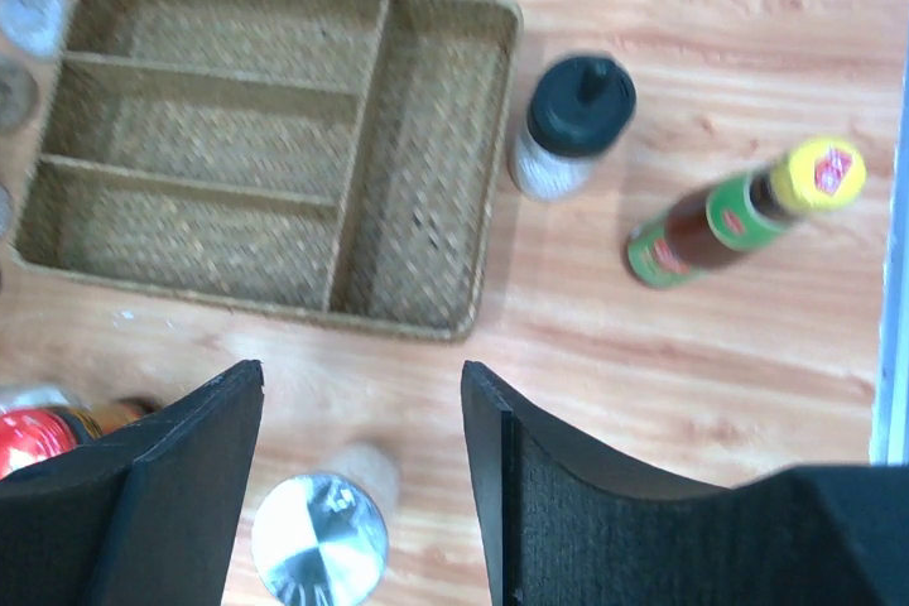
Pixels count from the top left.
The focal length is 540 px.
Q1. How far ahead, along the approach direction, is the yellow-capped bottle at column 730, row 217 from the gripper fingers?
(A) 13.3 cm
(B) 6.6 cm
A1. A

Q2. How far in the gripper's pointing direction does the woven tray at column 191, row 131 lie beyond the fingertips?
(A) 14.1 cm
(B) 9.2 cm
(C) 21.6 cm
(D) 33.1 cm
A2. D

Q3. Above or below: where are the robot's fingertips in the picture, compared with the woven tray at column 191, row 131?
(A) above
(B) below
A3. B

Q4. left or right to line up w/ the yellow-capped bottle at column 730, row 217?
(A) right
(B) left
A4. A

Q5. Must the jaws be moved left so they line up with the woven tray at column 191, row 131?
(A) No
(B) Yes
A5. B

